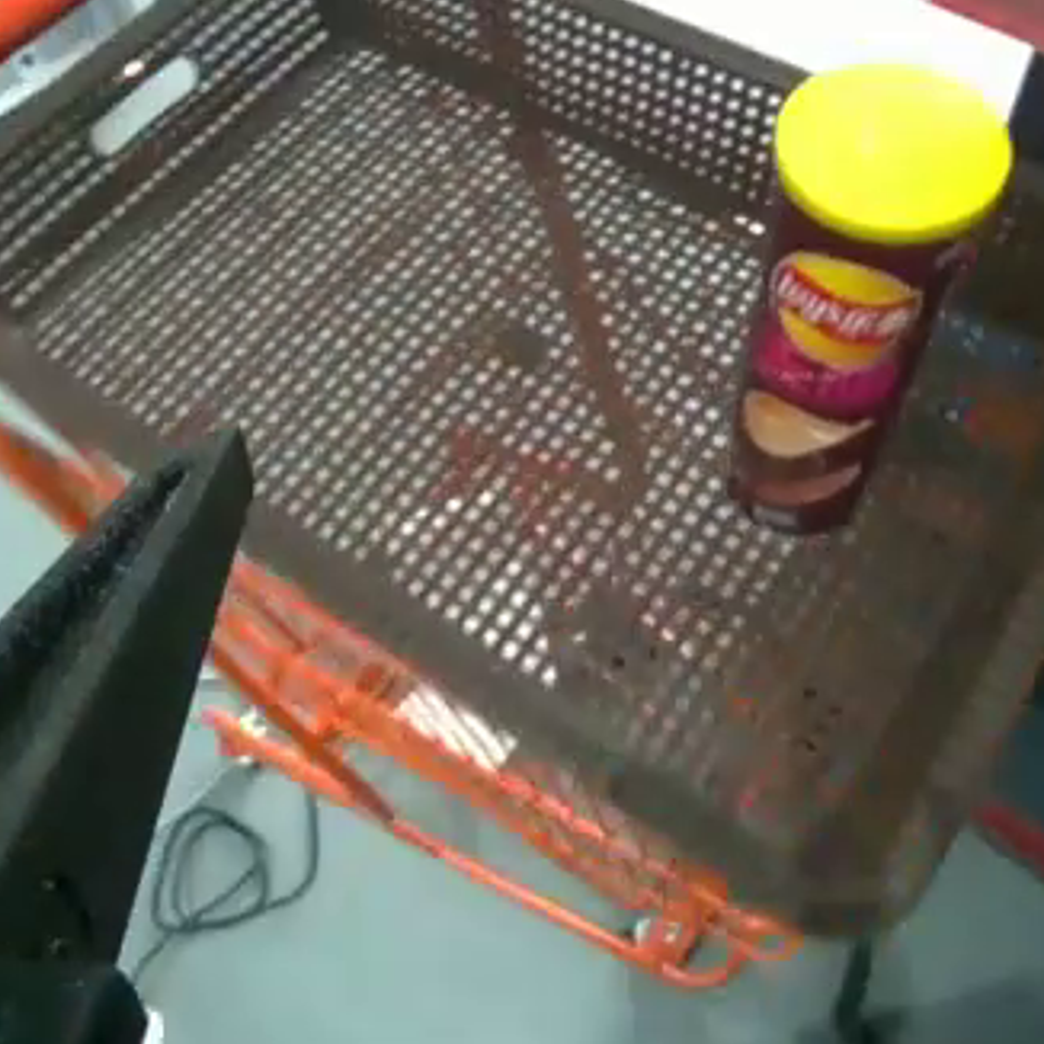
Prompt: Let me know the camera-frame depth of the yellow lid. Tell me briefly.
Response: The yellow lid sits about 33.2 centimeters away.

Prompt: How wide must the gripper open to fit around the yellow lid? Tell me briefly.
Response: The yellow lid: about 7.1 centimeters.

